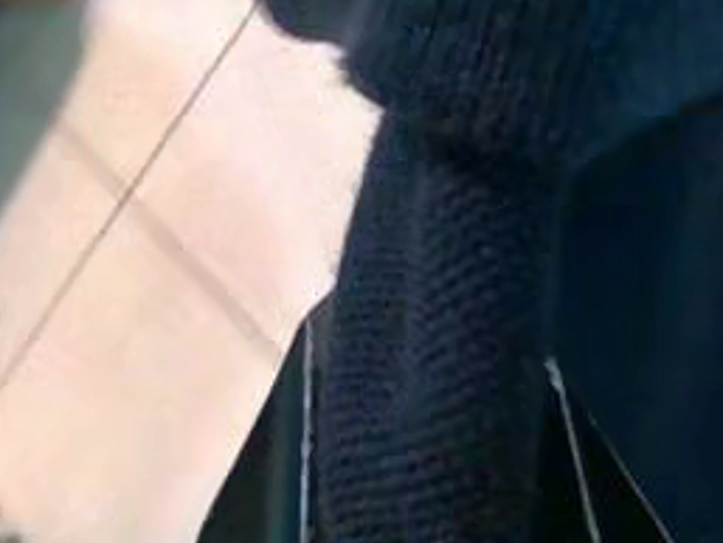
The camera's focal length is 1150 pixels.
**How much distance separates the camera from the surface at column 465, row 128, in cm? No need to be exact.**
6 cm.

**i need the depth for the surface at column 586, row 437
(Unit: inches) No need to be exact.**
3 in.

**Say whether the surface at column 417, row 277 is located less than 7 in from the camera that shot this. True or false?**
True.

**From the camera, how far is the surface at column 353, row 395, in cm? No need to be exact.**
7 cm.

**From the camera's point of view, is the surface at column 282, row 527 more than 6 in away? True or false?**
False.

